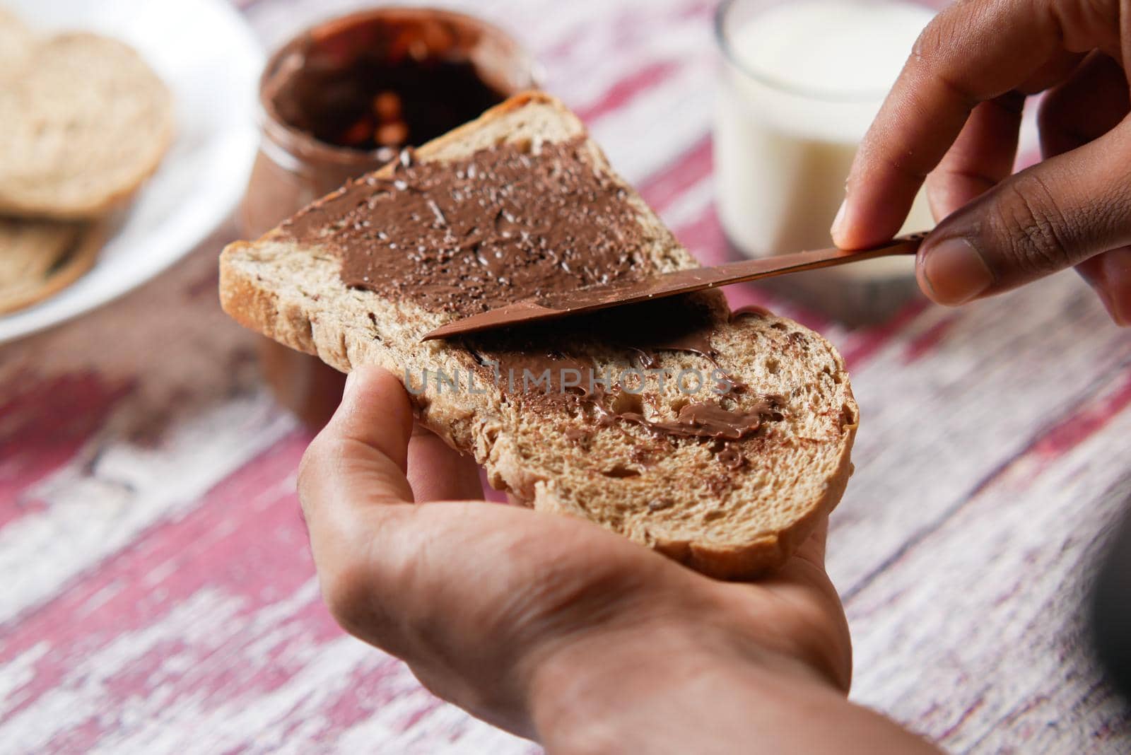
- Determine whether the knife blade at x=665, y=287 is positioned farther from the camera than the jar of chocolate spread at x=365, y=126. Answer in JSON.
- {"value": false}
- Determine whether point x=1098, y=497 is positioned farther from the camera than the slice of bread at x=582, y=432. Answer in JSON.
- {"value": true}
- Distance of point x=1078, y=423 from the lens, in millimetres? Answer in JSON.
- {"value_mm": 390}
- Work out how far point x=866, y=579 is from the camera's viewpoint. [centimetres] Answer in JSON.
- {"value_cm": 36.1}
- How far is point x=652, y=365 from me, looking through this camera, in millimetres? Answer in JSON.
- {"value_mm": 292}
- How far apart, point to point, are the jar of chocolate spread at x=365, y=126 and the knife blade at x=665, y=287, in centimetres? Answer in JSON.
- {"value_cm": 12.2}
